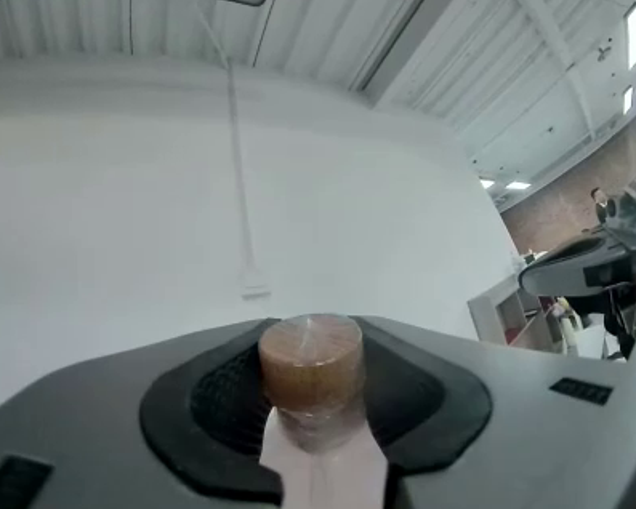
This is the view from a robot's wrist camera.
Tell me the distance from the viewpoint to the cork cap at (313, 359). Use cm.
about 9.4 centimetres

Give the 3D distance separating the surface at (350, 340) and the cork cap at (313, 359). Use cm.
about 1.8 centimetres

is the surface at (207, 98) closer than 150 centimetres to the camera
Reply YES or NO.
YES

